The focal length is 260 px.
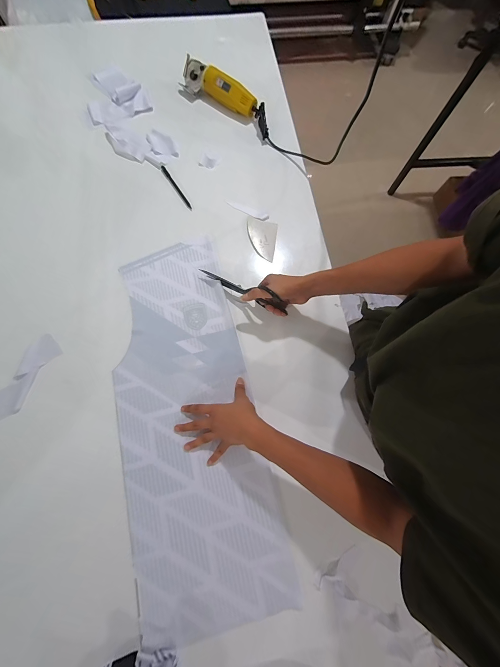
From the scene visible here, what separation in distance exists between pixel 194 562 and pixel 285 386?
1.157ft

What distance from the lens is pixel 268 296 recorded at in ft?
1.739

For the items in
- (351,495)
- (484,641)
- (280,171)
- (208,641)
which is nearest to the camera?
(484,641)

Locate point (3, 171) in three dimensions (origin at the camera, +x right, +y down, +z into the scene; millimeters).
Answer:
(-1198, -789, 1282)

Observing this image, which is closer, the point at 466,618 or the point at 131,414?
the point at 466,618

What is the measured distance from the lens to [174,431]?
52.9cm

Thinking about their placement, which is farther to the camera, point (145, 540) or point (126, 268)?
point (126, 268)

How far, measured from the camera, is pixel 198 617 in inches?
17.38

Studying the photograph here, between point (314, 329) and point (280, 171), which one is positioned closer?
point (314, 329)

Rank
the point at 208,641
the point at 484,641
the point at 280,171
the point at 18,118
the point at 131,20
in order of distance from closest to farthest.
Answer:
the point at 484,641 → the point at 208,641 → the point at 280,171 → the point at 131,20 → the point at 18,118

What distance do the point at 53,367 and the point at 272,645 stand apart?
0.653m

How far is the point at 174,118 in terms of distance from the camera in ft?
2.537

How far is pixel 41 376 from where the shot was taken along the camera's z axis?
0.553 m

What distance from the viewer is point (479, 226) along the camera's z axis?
0.998 feet

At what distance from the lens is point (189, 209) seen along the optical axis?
0.691 meters

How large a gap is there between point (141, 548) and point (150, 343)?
378mm

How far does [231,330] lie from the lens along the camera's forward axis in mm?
596

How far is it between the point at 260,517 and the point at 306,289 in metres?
0.442

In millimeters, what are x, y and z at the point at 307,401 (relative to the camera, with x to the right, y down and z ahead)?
(123, 144, 558)

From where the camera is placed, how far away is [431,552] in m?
0.268

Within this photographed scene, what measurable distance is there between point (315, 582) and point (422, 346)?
46.7 centimetres

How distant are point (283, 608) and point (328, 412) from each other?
0.341m

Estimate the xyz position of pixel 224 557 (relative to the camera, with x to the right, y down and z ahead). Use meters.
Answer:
(-0.045, 0.400, 0.469)
